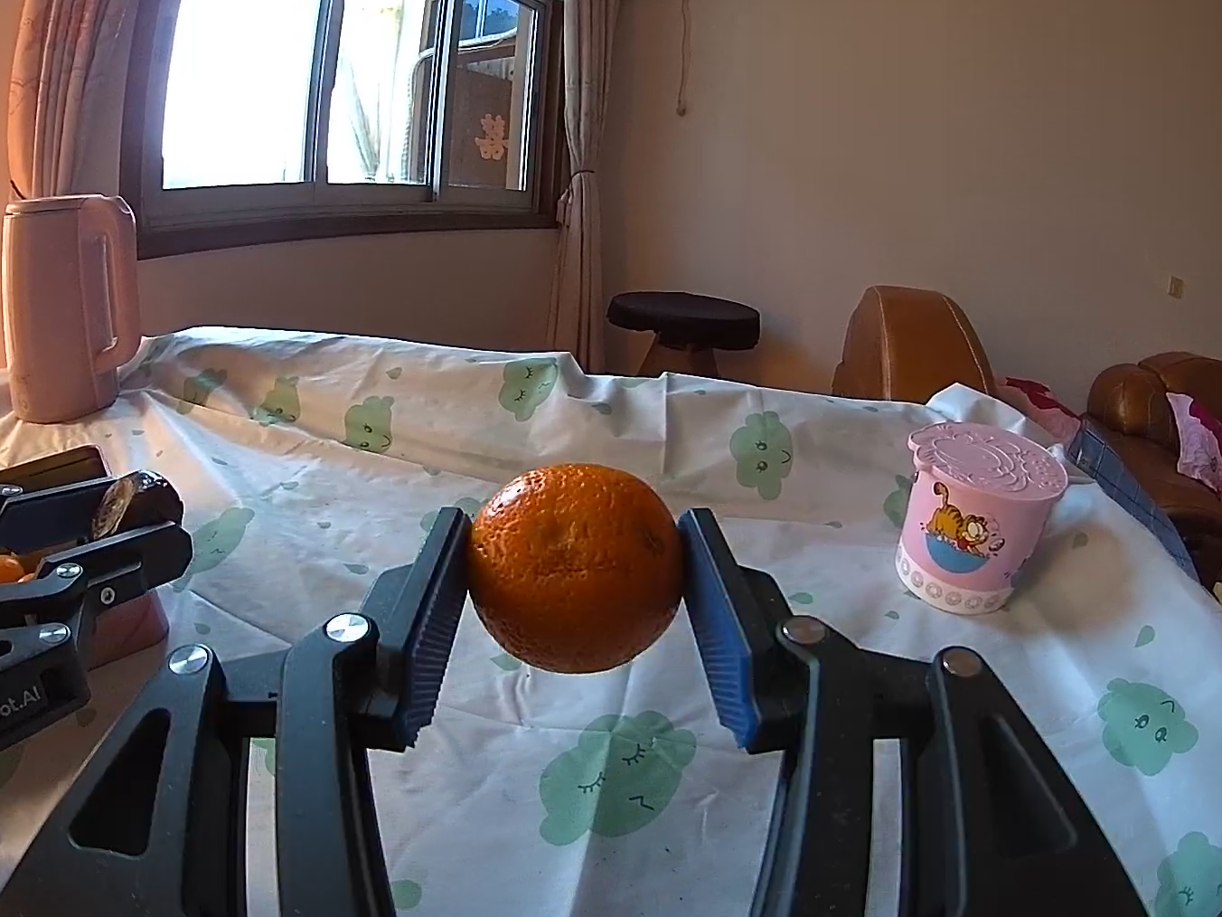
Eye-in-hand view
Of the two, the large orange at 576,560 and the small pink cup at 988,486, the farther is the small pink cup.
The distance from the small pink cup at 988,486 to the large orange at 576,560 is 24.1cm.
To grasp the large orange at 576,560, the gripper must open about 4.2cm.
